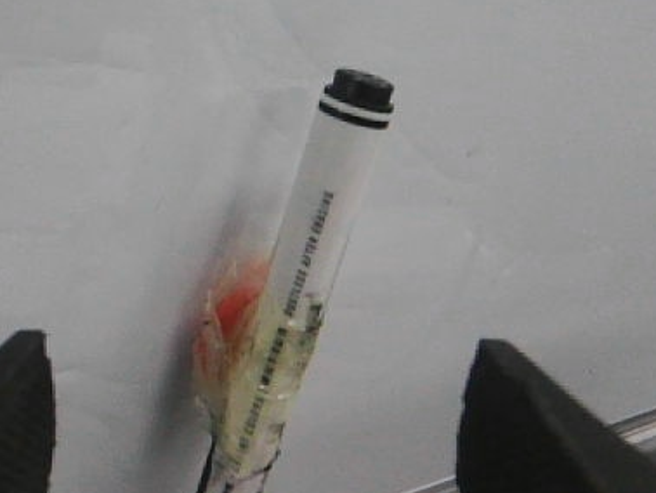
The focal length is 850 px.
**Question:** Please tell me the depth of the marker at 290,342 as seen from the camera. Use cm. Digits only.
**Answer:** 18.8

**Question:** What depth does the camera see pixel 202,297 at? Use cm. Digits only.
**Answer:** 19.8

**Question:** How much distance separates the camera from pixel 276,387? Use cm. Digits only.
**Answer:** 19.2

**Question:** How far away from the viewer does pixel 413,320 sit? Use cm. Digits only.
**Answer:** 24.5

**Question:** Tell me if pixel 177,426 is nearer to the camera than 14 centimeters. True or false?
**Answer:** false

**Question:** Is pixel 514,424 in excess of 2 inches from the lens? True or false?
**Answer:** true

